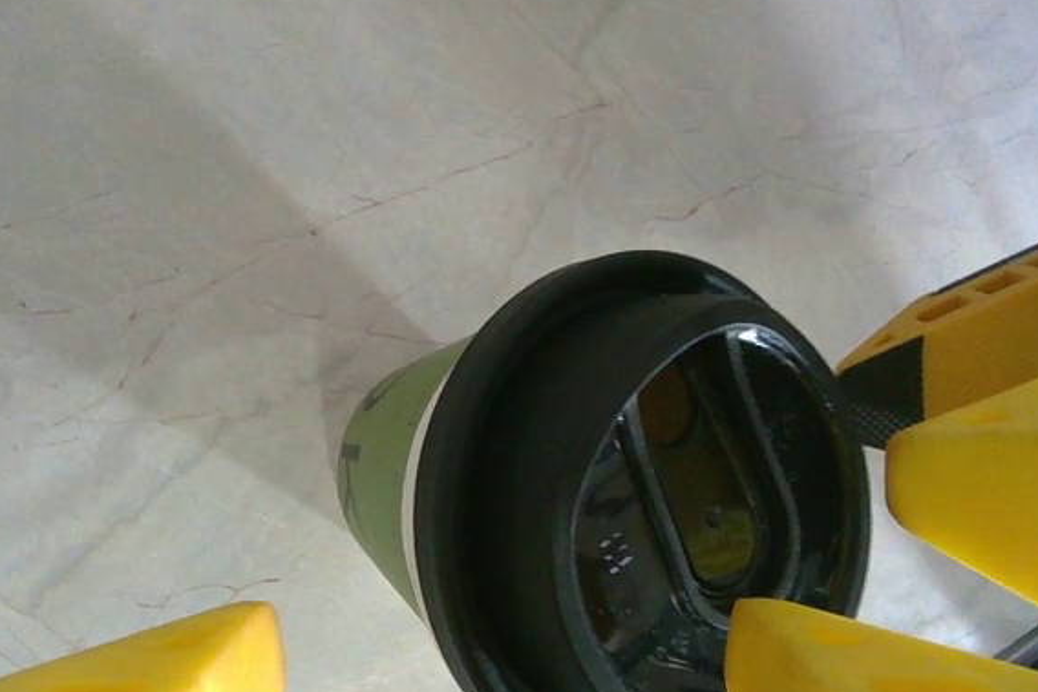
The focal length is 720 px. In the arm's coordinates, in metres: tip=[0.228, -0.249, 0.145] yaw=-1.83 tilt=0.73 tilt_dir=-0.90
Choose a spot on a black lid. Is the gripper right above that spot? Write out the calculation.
Black lid: at (655, 532)
Where the gripper would land: (462, 620)
Gap right in the image ≈ 0.025 m
Gap up in the image ≈ 0.013 m
Image right, in the arm's axes = (cos(yaw), sin(yaw)) = (cos(-1.83), sin(-1.83)) = (-0.256, -0.967)
Image up, in the arm's axes = (-sin(yaw), cos(yaw)) = (0.967, -0.256)
Move = gap right × image right + gap up × image up = 0.025 × (-0.256, -0.967) + 0.013 × (0.967, -0.256) = (0.006, -0.028) m
Target = tip + move = (0.228, -0.249) + (0.006, -0.028) = (0.234, -0.277) m
Distance to move = √(0.006² + (-0.028)²) = 0.029 m
Lined up (within 0.02 m)? 0.029 ≥ 0.02, so no
